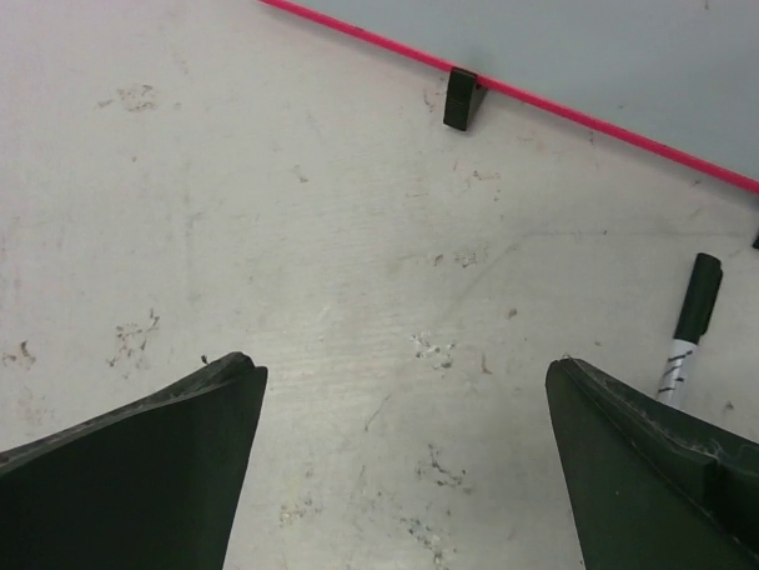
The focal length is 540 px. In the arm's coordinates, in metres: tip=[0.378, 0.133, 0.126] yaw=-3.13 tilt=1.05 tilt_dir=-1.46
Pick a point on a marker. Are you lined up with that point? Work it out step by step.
Marker: at (707, 275)
Where the gripper would land if it went straight down: (446, 378)
Error right in the picture ≈ 0.123 m
Error up in the picture ≈ 0.047 m
Picture right, in the arm's axes = (cos(yaw), sin(yaw)) = (cos(-3.13), sin(-3.13)) = (-1.000, -0.012)
Picture up, in the arm's axes = (-sin(yaw), cos(yaw)) = (0.012, -1.000)
Move = error right × picture right + error up × picture up = 0.123 × (-1.000, -0.012) + 0.047 × (0.012, -1.000) = (-0.122, -0.048) m
Goal = tip + move = (0.378, 0.133) + (-0.122, -0.048) = (0.256, 0.085) m
Distance to move = √((-0.122)² + (-0.048)²) = 0.131 m
Lined up (within 0.02 m)? 0.131 ≥ 0.02, so no
